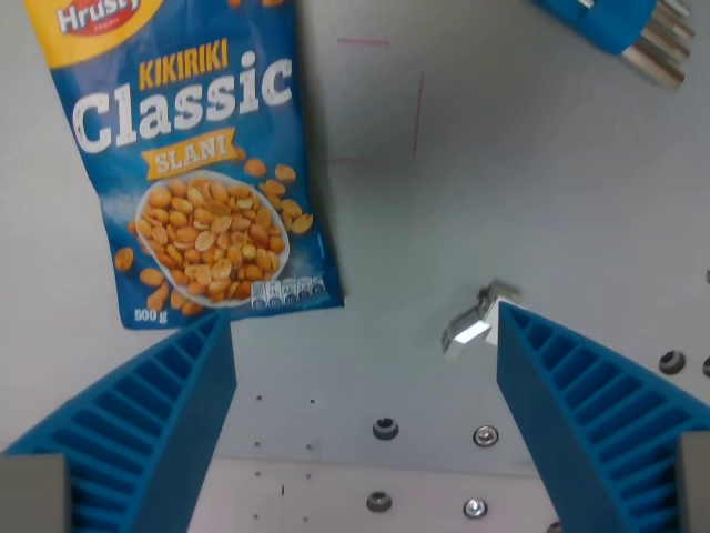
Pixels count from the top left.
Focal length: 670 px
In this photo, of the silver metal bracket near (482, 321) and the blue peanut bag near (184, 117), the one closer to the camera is the blue peanut bag.
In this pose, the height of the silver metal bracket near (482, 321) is 1.9 cm.
